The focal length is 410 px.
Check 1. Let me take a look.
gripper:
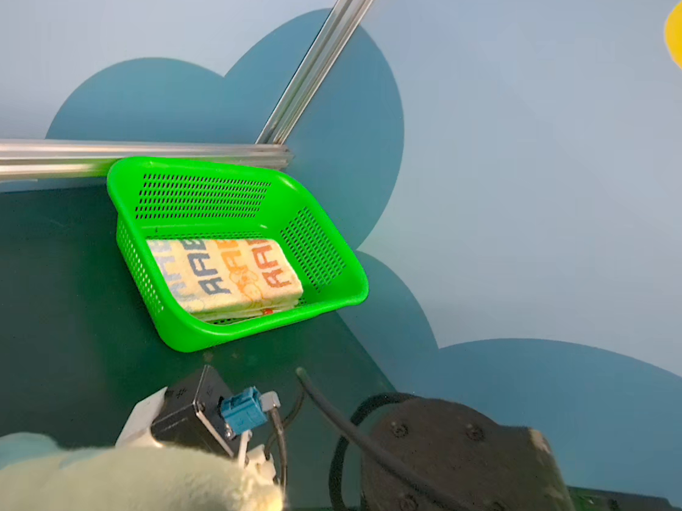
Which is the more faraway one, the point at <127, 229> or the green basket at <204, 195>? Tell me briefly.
The green basket at <204, 195>, by depth.

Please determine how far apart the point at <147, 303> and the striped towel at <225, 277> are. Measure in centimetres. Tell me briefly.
12.7 centimeters or so.

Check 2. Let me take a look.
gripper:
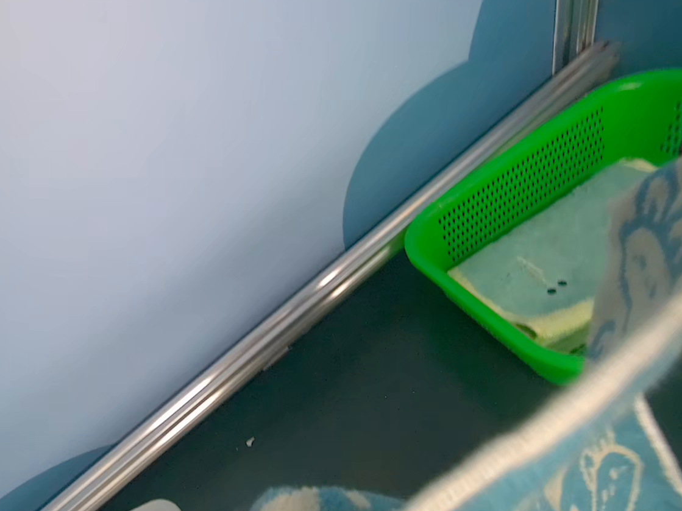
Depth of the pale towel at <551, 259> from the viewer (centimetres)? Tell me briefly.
Somewhere near 52.0 centimeters.

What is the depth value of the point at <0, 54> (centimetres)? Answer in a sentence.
It's roughly 25.7 centimeters from the lens.

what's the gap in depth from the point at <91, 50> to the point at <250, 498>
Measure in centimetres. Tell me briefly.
By about 15.1 centimeters.

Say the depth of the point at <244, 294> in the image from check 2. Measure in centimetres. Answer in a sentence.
It's about 49.7 centimeters away.

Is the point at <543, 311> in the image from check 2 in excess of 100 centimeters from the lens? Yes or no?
no

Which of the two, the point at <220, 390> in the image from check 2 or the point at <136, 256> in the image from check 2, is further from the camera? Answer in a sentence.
It's the point at <220, 390> in the image from check 2.

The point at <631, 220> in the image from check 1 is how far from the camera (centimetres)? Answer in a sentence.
It's about 60.3 centimeters away.

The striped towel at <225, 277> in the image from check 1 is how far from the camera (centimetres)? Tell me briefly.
Around 55.9 centimeters.

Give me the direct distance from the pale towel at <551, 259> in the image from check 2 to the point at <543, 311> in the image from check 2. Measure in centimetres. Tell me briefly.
About 7.0 centimeters, straight-line.

